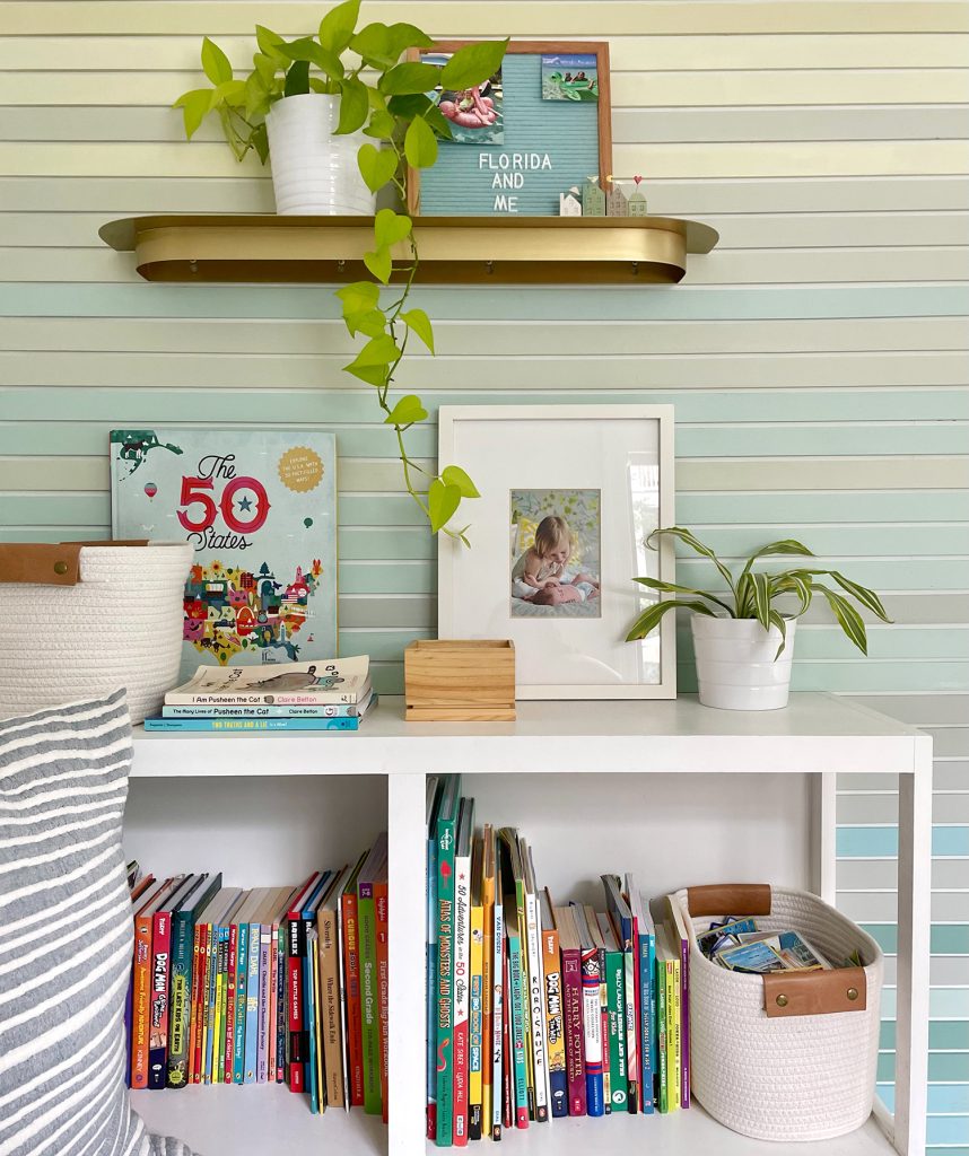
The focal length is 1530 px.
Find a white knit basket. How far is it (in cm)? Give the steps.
Location: (784, 1048)
Edge pixels: (779, 887), (788, 1140)
Apparent span = √((788 − 779)² + (1140 − 887)²) = 253 px
Actual span ≈ 27.8 cm
Distance from the camera = focal length × actual span ÷ apparent span = 1530 × 27.8 ÷ 253 = 168.1 cm
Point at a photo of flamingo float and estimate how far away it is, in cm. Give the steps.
Location: (471, 107)
Edge pixels: (428, 54), (500, 143)
Apparent span = √((500 − 428)² + (143 − 54)²) = 114 px
Actual span ≈ 14.2 cm
Distance from the camera = focal length × actual span ÷ apparent span = 1530 × 14.2 ÷ 114 = 190.6 cm
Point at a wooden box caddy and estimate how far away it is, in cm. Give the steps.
Location: (459, 681)
Edge pixels: (403, 680), (514, 681)
Apparent span = √((514 − 403)² + (681 − 680)²) = 111 px
Actual span ≈ 12.5 cm
Distance from the camera = focal length × actual span ÷ apparent span = 1530 × 12.5 ÷ 111 = 172.3 cm
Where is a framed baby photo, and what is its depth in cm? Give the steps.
Location: (564, 542)
Edge pixels: (540, 405), (586, 697)
Apparent span = √((586 − 540)² + (697 − 405)²) = 296 px
Actual span ≈ 37.1 cm
Distance from the camera = focal length × actual span ÷ apparent span = 1530 × 37.1 ÷ 296 = 191.8 cm
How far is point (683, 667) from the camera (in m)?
1.937
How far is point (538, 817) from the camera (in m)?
1.944
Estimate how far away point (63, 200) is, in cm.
191.4
